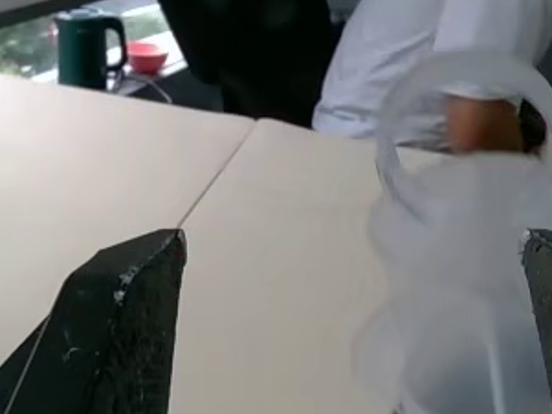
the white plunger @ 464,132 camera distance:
0.861 m
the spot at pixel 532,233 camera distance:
0.096 m
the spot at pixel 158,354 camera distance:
0.087 m
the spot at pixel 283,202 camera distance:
0.568 m
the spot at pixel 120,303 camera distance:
0.075 m
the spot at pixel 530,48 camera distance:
0.923 m
